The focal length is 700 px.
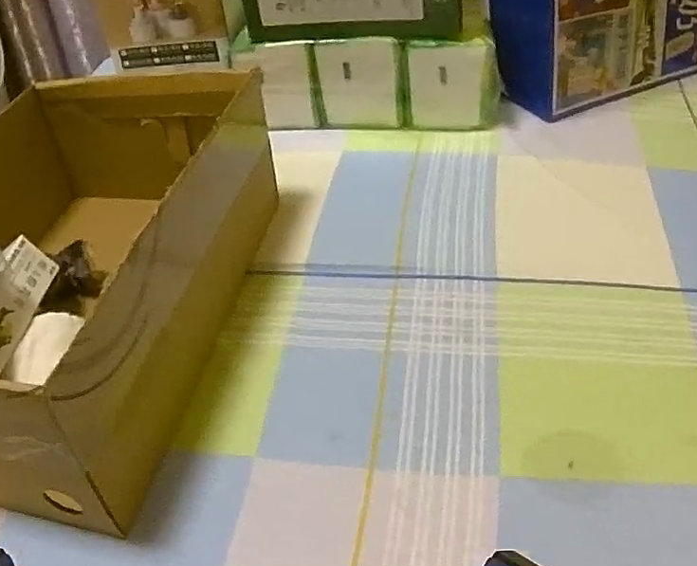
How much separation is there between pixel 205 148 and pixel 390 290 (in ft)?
0.569

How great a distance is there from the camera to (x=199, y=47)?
70.3cm

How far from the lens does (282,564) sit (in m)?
0.364

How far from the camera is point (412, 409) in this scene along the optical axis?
44.3cm

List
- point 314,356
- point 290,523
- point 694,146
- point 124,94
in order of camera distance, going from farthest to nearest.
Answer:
point 694,146 → point 124,94 → point 314,356 → point 290,523

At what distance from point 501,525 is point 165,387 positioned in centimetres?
21.5

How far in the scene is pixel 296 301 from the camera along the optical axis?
0.528 metres

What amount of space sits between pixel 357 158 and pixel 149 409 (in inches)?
13.91

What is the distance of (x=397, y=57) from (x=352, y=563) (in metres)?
0.469

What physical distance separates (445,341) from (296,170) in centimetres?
25.4

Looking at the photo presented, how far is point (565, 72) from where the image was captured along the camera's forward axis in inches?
26.47

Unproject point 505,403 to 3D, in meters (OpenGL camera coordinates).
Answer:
(0.101, -0.074, -0.442)

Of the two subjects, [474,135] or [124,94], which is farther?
[474,135]

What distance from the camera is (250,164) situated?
1.760 ft

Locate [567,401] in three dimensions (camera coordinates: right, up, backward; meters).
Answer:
(0.142, -0.072, -0.439)

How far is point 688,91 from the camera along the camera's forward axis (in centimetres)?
75.3

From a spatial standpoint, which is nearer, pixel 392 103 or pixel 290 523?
pixel 290 523

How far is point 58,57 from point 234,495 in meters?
1.684

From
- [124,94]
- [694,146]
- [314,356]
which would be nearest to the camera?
[314,356]

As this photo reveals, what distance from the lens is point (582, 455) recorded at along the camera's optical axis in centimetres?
40.7

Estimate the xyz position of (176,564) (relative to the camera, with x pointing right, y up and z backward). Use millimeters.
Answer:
(-94, -156, -366)

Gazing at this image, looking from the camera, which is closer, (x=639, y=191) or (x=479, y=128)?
(x=639, y=191)

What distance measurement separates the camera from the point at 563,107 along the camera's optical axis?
0.696m
